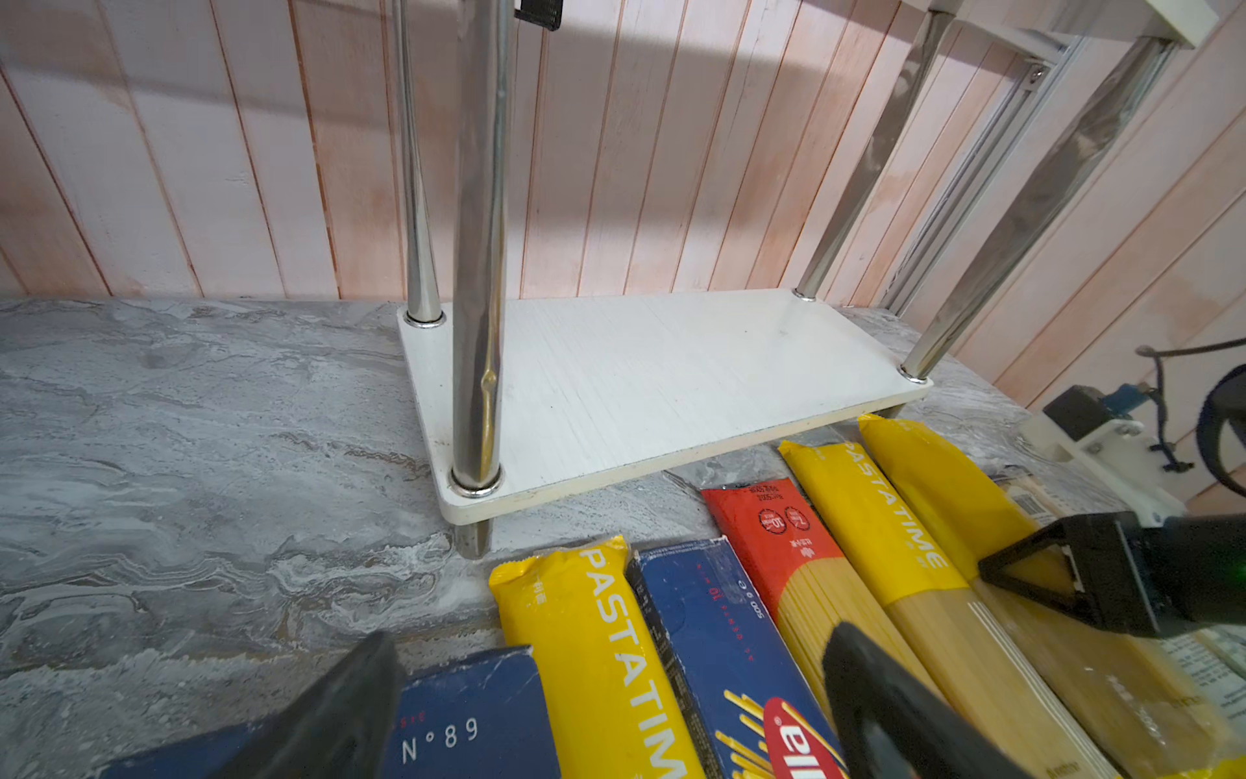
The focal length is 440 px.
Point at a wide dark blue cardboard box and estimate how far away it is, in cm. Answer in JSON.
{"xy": [755, 718], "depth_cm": 21.2}
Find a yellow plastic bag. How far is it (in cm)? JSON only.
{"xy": [564, 596], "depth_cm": 24.5}
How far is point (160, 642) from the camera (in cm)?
21.5
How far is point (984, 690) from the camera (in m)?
0.267
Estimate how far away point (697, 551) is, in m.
0.278
